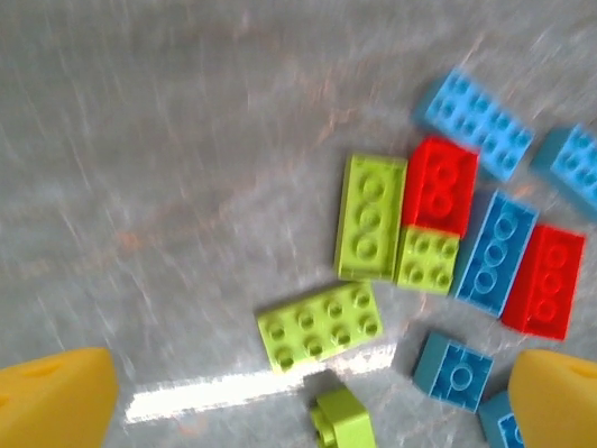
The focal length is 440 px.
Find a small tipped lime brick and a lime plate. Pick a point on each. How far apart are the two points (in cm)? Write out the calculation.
Small tipped lime brick: at (346, 430), depth ≈ 21.4 cm
Lime plate: at (320, 323), depth ≈ 23.2 cm
Offset across the image ≈ 4.9 cm
Depth offset = 23.2 - 21.4 = 1.8 cm
Distance = √(offset across the image² + depth offset²) = √(4.9² + 1.8²) = 5.2 cm
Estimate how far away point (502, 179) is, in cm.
25.0
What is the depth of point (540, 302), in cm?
25.4
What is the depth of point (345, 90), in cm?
24.3
